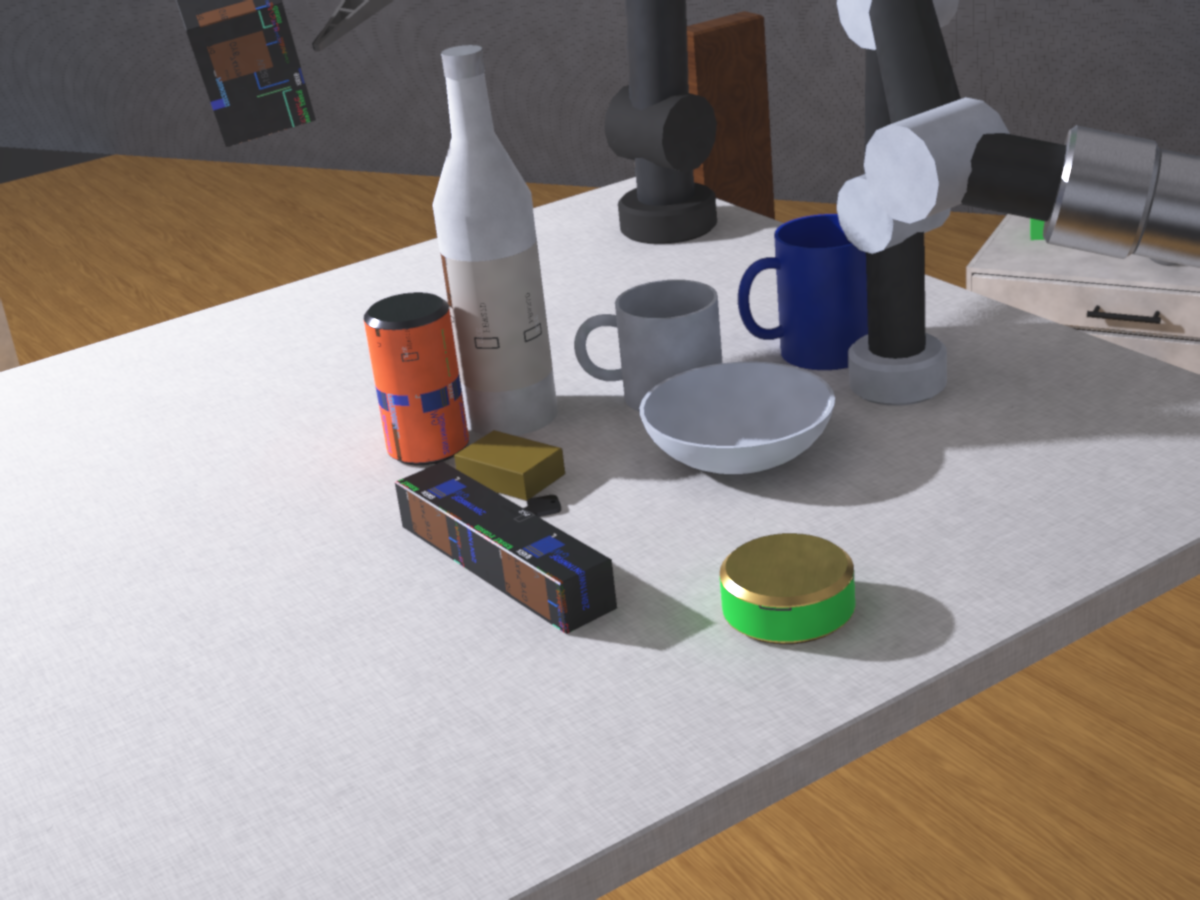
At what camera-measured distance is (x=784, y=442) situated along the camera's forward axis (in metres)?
1.194

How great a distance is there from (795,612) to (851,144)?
3.432m

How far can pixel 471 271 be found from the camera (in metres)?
1.273

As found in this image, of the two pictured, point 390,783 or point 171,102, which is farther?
point 171,102

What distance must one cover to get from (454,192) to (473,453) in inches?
7.74

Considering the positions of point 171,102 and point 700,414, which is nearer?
point 700,414

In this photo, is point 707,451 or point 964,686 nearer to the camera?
point 964,686

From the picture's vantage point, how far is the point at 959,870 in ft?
7.007

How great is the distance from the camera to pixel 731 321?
4.910ft

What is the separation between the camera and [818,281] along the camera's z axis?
1351 mm

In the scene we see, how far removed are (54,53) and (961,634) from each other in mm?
5024

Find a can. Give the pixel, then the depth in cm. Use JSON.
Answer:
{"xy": [787, 588], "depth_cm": 103.2}

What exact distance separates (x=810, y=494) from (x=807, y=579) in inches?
6.85

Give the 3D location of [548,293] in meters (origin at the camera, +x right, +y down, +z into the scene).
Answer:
(-0.049, -0.150, 1.600)

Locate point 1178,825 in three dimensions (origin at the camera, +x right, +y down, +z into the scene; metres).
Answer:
(0.750, 0.487, 2.169)

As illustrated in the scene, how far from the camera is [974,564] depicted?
1.100 metres

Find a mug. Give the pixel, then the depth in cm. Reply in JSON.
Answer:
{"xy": [657, 338], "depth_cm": 131.0}

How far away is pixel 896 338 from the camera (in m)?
1.303

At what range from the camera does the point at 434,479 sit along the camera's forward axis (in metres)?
1.199
